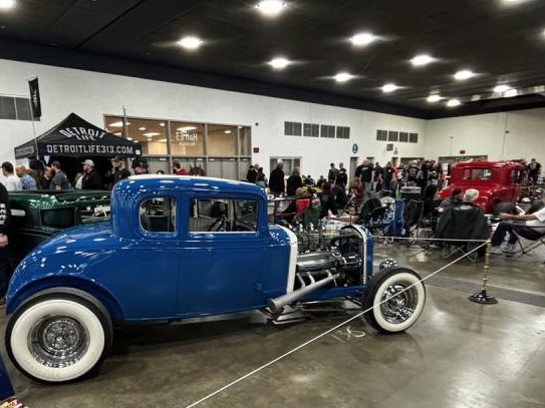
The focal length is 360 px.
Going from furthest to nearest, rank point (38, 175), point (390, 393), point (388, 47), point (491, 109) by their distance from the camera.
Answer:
1. point (491, 109)
2. point (388, 47)
3. point (38, 175)
4. point (390, 393)

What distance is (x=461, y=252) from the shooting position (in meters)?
7.64

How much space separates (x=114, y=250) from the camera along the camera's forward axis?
9.73ft

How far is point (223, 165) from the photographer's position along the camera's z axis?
15.9 metres

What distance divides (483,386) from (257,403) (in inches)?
72.7

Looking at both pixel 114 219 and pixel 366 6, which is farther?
pixel 366 6

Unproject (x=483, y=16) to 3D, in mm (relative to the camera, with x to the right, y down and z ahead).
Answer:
(5124, -4500, 10515)

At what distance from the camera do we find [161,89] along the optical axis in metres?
13.7

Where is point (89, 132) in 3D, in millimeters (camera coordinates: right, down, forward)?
(-5017, -1846, 9777)

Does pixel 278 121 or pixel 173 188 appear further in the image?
pixel 278 121

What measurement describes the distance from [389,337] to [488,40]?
11.9 m

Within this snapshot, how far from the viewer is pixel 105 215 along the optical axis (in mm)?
5573

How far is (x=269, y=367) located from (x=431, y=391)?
1.31m

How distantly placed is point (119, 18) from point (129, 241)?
838cm

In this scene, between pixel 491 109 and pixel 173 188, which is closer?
pixel 173 188

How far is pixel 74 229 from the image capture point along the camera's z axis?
3.64 metres

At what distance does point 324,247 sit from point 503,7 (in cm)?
879

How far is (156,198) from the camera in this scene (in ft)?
10.4

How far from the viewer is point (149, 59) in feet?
43.0

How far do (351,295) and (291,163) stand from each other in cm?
1483

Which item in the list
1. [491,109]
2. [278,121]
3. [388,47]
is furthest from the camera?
[491,109]

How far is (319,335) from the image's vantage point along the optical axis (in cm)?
381

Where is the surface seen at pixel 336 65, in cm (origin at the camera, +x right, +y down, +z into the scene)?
(224, -498, 1493)
